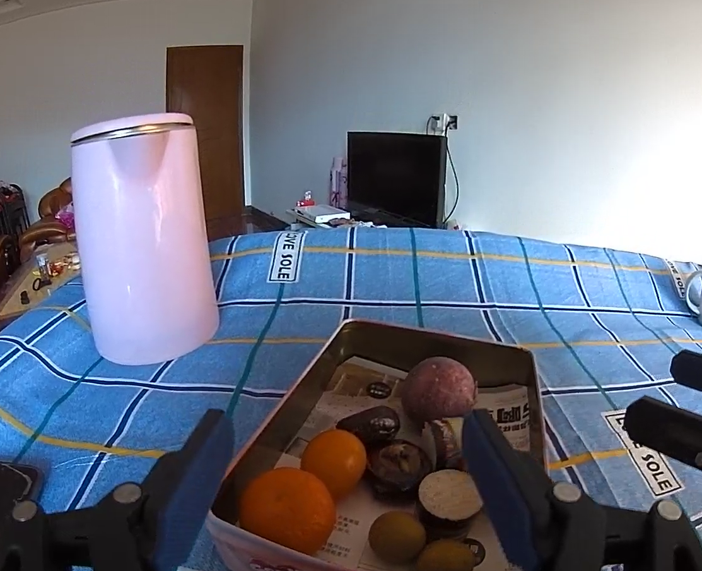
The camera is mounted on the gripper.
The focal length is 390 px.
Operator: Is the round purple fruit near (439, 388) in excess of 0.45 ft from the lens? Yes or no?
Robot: yes
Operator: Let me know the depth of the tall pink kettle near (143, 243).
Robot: 0.9 ft
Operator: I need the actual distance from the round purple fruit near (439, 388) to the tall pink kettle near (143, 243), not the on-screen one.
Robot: 0.8 ft
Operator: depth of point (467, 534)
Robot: 0.5 ft
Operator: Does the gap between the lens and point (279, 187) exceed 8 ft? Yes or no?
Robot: yes
